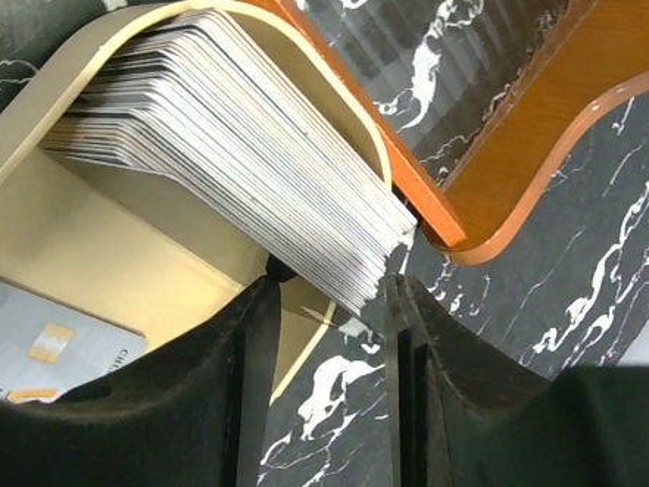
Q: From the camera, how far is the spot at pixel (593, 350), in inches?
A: 15.9 inches
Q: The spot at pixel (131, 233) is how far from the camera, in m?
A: 0.179 metres
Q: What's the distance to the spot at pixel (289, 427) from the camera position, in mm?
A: 250 millimetres
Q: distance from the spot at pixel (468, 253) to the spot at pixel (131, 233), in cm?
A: 12.5 centimetres
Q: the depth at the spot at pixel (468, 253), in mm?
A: 227 millimetres
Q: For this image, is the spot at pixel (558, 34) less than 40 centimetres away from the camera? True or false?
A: true
